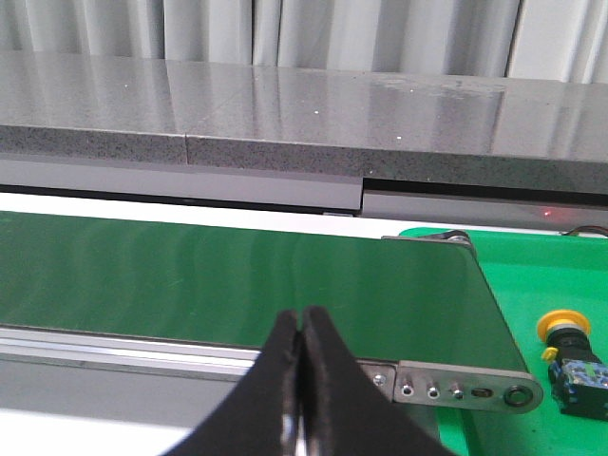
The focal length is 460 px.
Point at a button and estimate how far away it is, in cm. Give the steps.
Location: (571, 359)
Edge pixels: (560, 310), (589, 418)
Span in the image = sqrt((589 - 560)**2 + (418 - 310)**2) = 112 px
True span ~ 8.2 cm
Depth = focal length * true span / span in the image = 460 * 8.2 / 112 = 33.7 cm
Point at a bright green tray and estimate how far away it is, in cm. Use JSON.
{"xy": [533, 276], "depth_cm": 44.5}
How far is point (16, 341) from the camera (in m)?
0.272
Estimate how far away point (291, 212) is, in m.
0.565
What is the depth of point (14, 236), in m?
0.364
